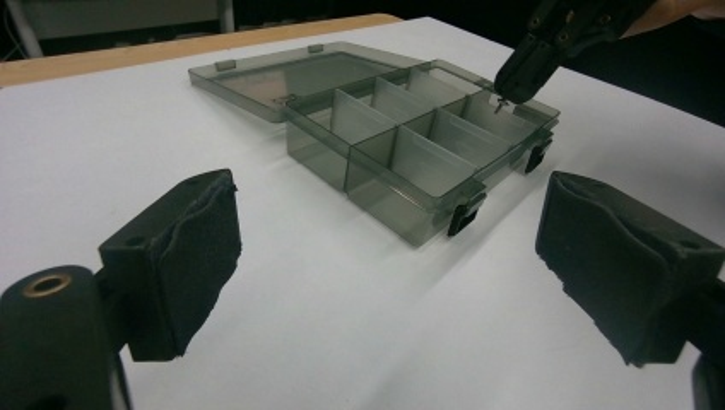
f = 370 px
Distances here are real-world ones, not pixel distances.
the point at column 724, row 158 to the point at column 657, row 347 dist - 18.5 inches
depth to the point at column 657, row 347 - 2.8 inches
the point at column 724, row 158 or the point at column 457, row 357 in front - the point at column 457, row 357
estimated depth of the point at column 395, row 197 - 8.7 inches
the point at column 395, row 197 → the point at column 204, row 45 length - 15.0 inches
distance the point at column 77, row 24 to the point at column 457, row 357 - 66.7 inches
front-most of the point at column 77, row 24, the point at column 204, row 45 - the point at column 204, row 45
